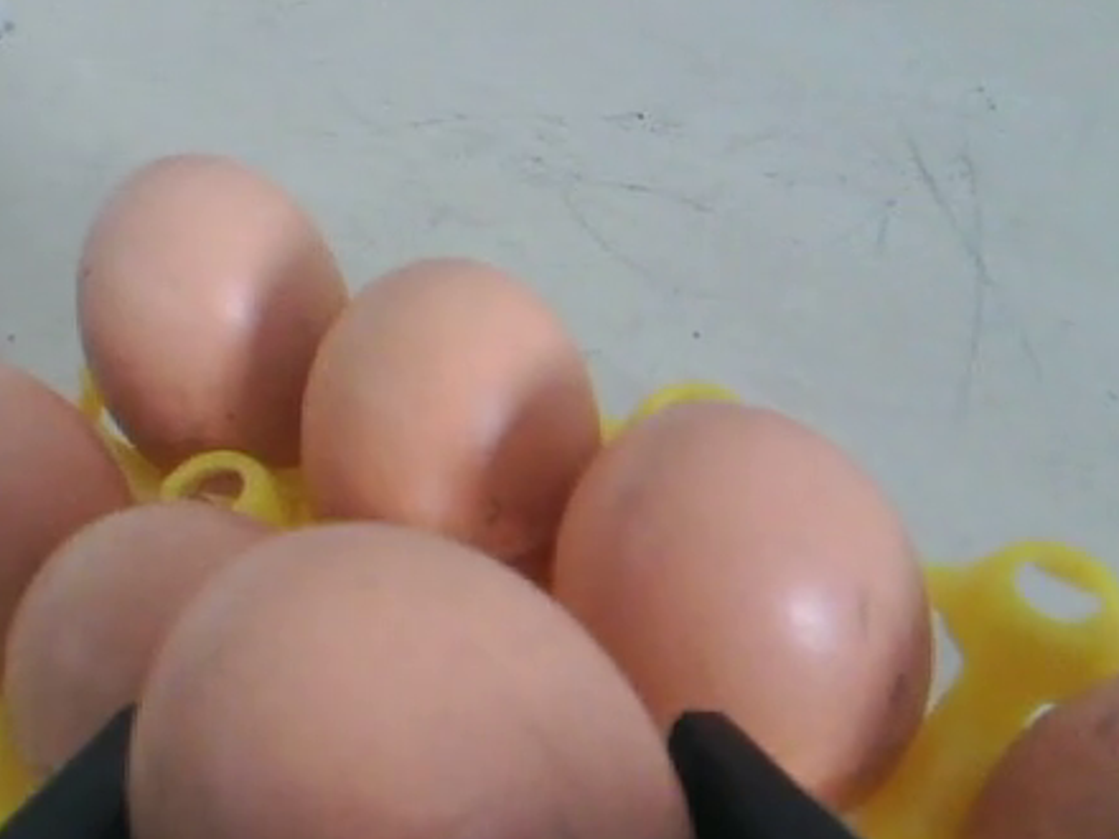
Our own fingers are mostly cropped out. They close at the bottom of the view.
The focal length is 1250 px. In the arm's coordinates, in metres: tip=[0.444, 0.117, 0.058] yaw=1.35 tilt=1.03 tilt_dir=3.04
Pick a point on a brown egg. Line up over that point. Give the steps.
Brown egg: pixel (408, 819)
Spot straight below the gripper: (425, 797)
Offset right in the picture ≈ 0.005 m
Offset up in the picture ≈ -0.017 m
Picture right, in the arm's axes = (cos(yaw), sin(yaw)) = (cos(1.35), sin(1.35)) = (0.219, 0.976)
Picture up, in the arm's axes = (-sin(yaw), cos(yaw)) = (-0.976, 0.219)
Move = offset right × picture right + offset up × picture up = 0.005 × (0.219, 0.976) + (-0.017) × (-0.976, 0.219) = (0.018, 0.001) m
Target = tip + move = (0.444, 0.117) + (0.018, 0.001) = (0.462, 0.118) m
Distance to move = √(0.018² + 0.001²) = 0.018 m
Lined up before the move (within 0.02 m)? 0.018 < 0.02, so yes
